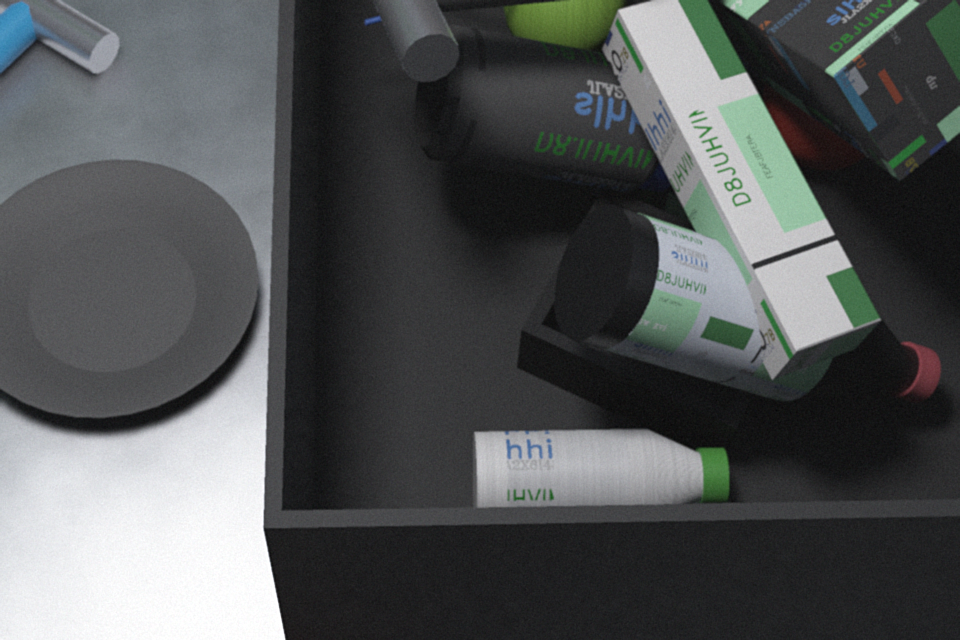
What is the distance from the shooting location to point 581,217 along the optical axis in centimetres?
97.6

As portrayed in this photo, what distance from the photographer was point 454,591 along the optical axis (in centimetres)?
70.9

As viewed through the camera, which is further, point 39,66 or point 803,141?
point 39,66

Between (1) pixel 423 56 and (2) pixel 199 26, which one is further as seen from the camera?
(2) pixel 199 26

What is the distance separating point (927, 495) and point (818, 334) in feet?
0.540

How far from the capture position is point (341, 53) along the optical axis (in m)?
1.028

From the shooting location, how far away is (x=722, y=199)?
0.805m

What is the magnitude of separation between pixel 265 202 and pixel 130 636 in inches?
10.51

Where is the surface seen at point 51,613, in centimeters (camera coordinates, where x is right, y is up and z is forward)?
(-21.6, -14.8, 85.0)

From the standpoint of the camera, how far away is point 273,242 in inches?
27.76

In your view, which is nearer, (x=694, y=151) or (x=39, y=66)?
(x=694, y=151)

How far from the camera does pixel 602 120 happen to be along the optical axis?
881 millimetres

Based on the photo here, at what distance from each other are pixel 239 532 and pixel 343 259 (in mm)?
172

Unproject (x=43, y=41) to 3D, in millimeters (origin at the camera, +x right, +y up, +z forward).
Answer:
(-263, 168, 1015)

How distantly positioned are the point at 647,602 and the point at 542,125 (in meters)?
0.269

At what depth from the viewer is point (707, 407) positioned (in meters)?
0.870

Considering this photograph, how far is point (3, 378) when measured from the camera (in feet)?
2.927
